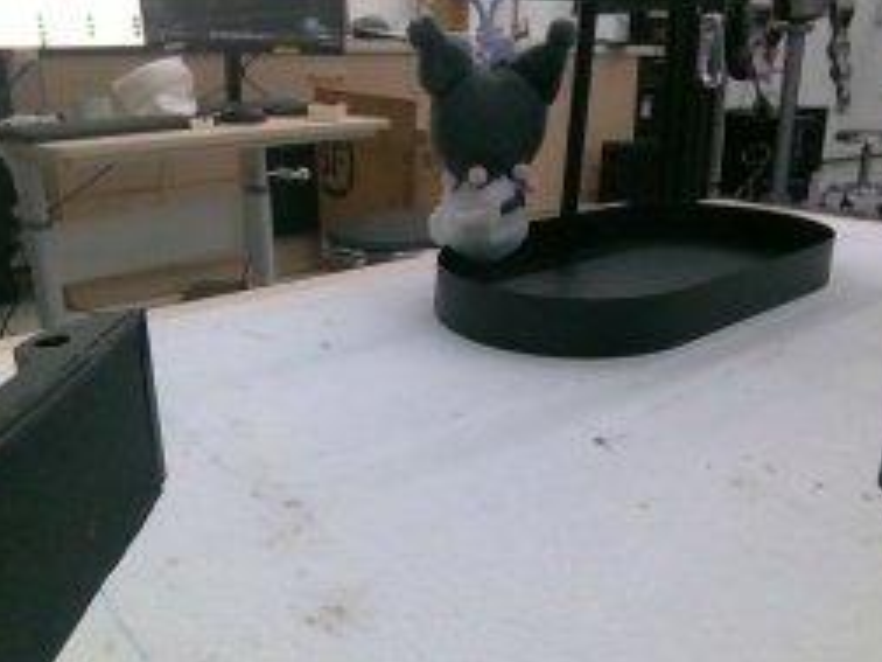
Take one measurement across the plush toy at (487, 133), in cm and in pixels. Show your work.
Real size ≈ 10.4 cm
Opposite edges: (484, 257), (489, 65)
Apparent size = √((489 - 484)² + (257 - 65)²) = 192 px
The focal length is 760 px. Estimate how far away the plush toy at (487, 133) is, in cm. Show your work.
Depth = focal length · real size / apparent size = 760 · 10.4 / 192 = 41.2 cm
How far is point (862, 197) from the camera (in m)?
3.641
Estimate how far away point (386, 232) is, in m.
1.452
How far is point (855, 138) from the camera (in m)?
3.828
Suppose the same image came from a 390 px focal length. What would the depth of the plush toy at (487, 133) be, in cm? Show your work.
Depth = focal length · real size / apparent size = 390 · 10.4 / 192 = 21.1 cm
